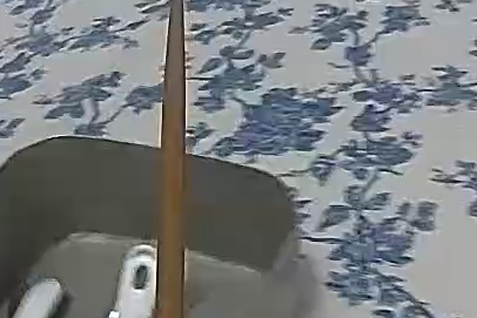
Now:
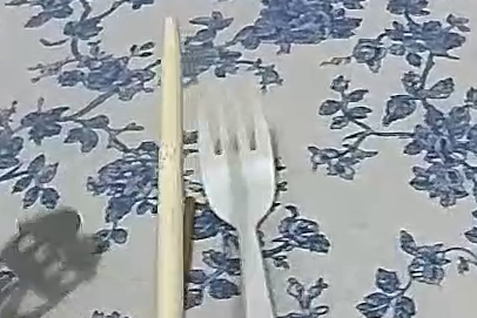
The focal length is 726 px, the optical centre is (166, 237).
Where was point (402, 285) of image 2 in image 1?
out of view
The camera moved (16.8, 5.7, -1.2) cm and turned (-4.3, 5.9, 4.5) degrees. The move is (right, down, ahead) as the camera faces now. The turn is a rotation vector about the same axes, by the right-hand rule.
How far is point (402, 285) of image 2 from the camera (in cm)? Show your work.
In image 1: out of view, so can't triangulate
Estimated depth ≈ 20.8 cm
